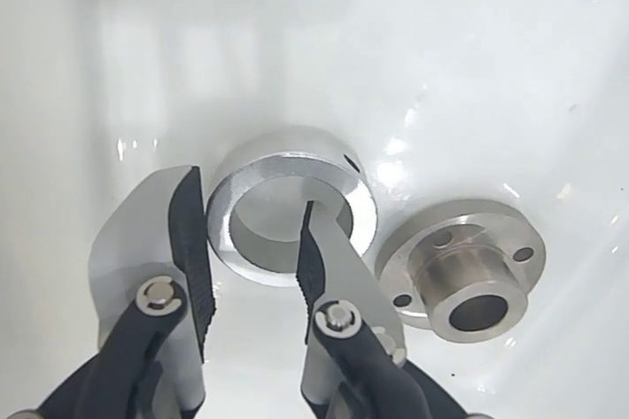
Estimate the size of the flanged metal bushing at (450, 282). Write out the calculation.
Real span ≈ 4.6 cm
Opposite edges: (431, 328), (486, 199)
Apparent span = √((486 - 431)² + (328 - 199)²) = 140 px
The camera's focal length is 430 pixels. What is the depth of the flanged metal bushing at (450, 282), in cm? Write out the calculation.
Distance = focal length · real span / apparent span = 430 · 4.6 / 140 = 14.1 cm
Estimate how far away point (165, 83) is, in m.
0.12
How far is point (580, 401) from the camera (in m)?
0.21
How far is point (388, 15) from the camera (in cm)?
10.5
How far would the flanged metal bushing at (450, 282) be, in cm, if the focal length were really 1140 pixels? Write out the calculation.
Distance = focal length · real span / apparent span = 1140 · 4.6 / 140 = 37.5 cm
